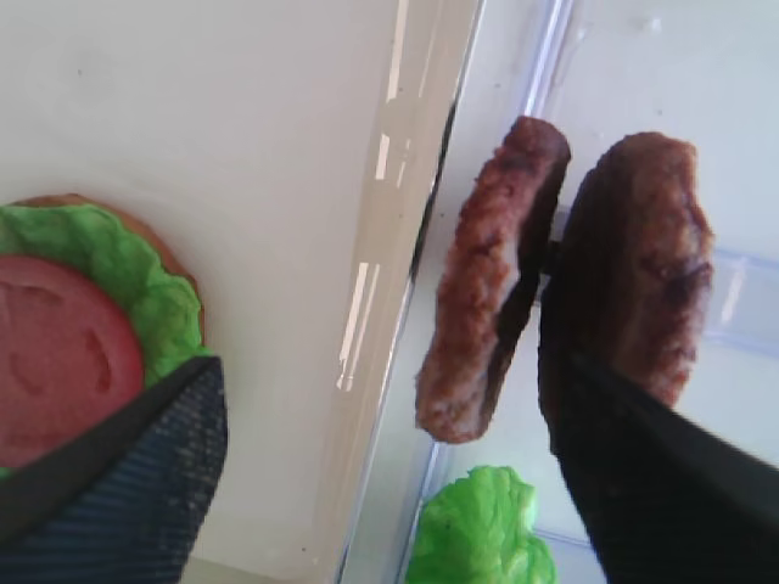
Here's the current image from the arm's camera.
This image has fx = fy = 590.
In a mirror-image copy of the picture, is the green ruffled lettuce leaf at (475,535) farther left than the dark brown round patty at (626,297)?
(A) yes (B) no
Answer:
B
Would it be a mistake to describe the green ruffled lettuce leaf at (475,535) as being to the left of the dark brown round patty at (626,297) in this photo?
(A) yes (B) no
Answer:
B
